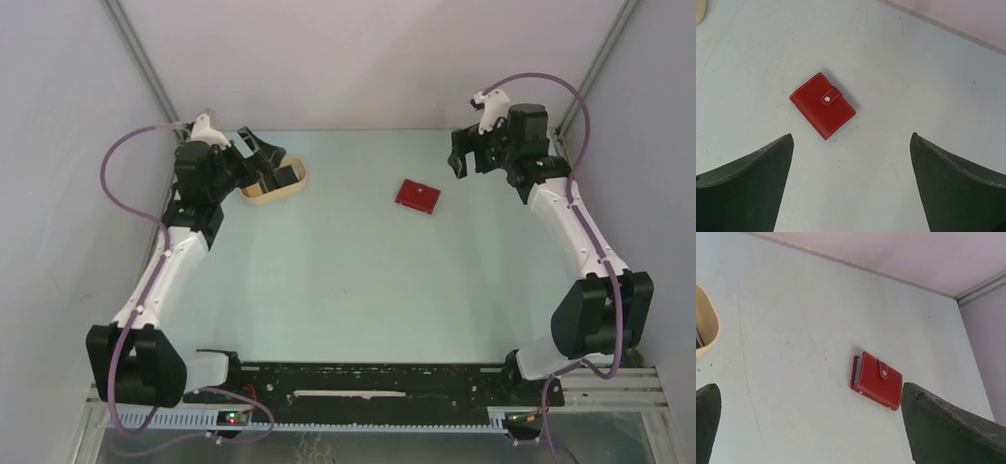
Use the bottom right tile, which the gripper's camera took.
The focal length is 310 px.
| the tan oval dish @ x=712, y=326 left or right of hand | left |
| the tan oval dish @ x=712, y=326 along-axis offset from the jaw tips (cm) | 19.5 |
